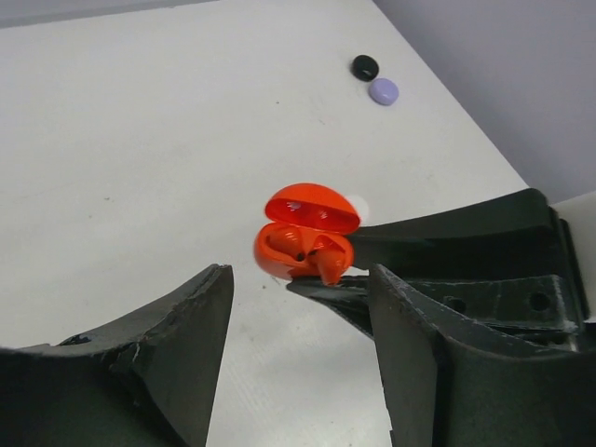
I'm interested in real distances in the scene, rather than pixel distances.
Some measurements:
The straight-line distance between the spot at pixel x=175, y=158 and the spot at pixel x=413, y=28 is 56.4 centimeters.
The straight-line distance between the spot at pixel x=198, y=218 and the spot at pixel x=199, y=265 is 6.0 centimeters.
The straight-line distance between the spot at pixel x=438, y=270 and the spot at pixel x=249, y=264 is 27.0 centimeters.
The range from the camera to the spot at pixel x=198, y=218 is 44.0 centimeters.
